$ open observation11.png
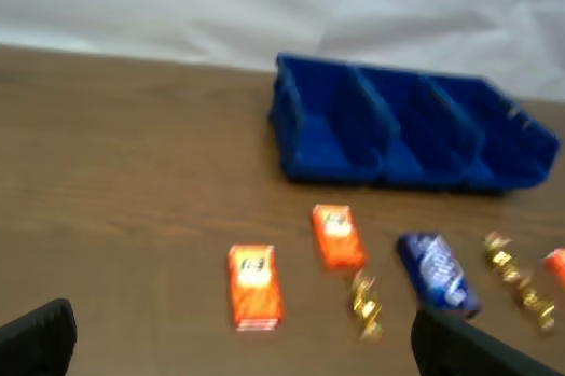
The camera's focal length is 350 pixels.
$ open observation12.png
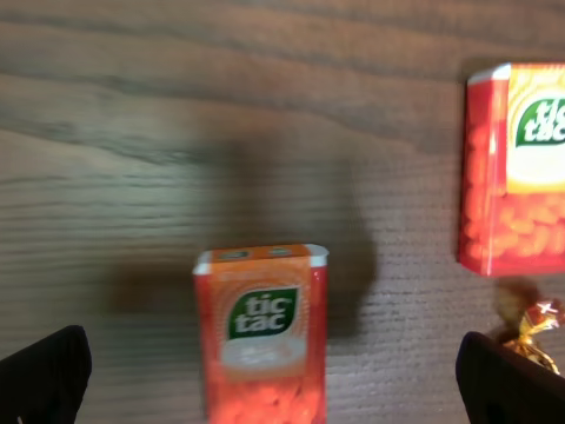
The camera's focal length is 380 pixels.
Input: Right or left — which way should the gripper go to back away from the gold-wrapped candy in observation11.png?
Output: Left
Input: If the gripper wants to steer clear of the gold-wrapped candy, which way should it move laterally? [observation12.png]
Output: Left
